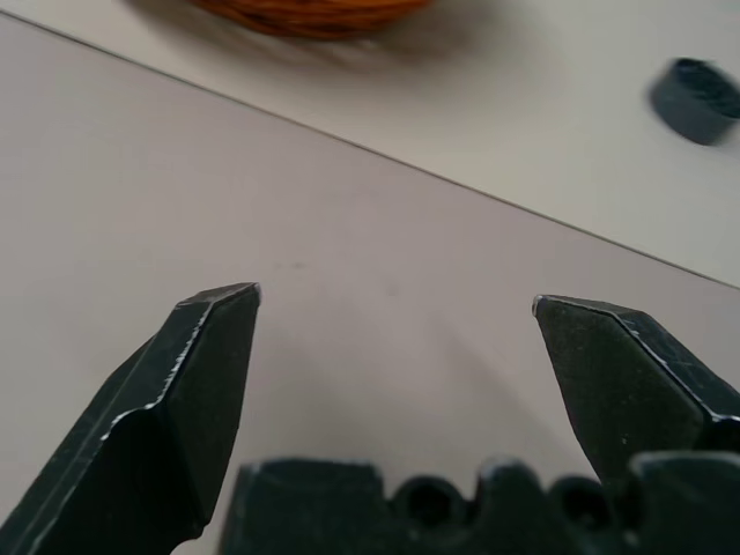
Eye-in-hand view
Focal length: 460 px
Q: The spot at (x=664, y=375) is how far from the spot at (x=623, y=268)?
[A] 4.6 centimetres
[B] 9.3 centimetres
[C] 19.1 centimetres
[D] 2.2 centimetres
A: C
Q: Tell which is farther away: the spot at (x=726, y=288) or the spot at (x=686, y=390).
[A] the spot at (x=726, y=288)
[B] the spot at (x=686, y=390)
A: A
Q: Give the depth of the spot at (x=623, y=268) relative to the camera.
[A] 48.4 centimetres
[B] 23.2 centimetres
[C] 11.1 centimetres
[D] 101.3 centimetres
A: B
